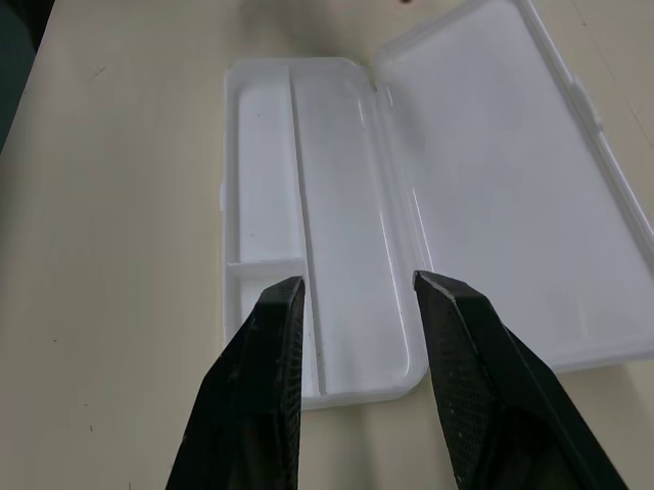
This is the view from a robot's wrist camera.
[request] Not the pixel distance, the real one: how far is point [111, 287] from point [346, 399]? Answer in centimeters.
[reply] 12.3 centimeters
[request] Taking depth into account, what's the distance between point [437, 173] and point [83, 166]? Answer in centimeters.
[reply] 19.1 centimeters
[request] Which is farther out, point [53, 47] or point [346, 399]?
[reply] point [53, 47]
